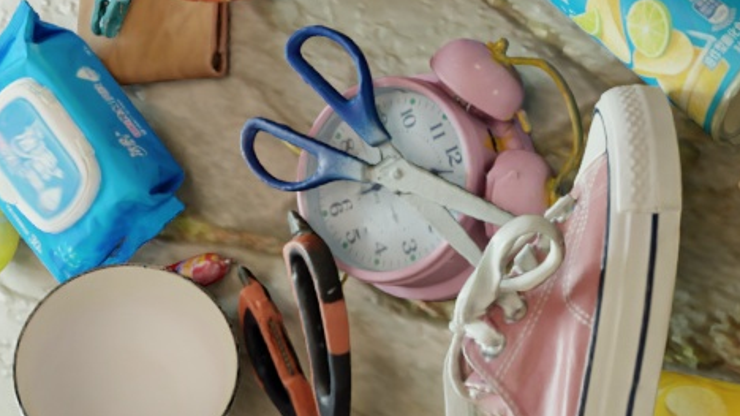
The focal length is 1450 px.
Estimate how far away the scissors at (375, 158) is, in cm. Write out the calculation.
Edge pixels: (241, 130), (481, 250)
True size across the line of sight ~ 12.8 cm
Size in the image = sqrt((481 - 241)**2 + (250 - 130)**2) = 268 px
Depth = focal length * true size / size in the image = 1450 * 12.8 / 268 = 69.3 cm
